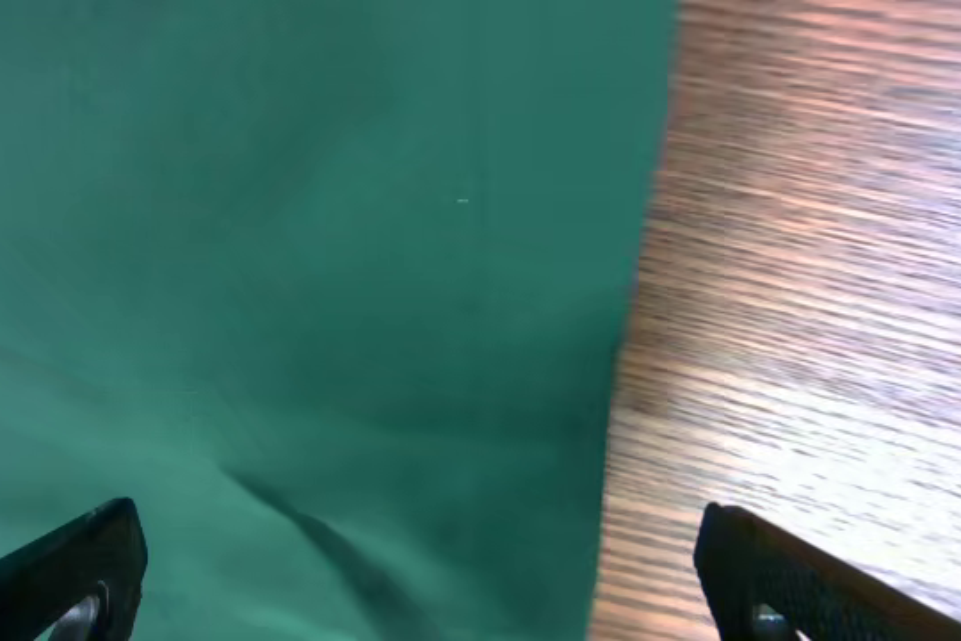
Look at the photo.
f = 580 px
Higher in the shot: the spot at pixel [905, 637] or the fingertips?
The fingertips

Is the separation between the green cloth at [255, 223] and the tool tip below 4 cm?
Nope

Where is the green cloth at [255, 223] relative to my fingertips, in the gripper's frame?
3.6 cm left, 4.1 cm up and 4.1 cm forward

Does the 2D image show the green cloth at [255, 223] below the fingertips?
Nope

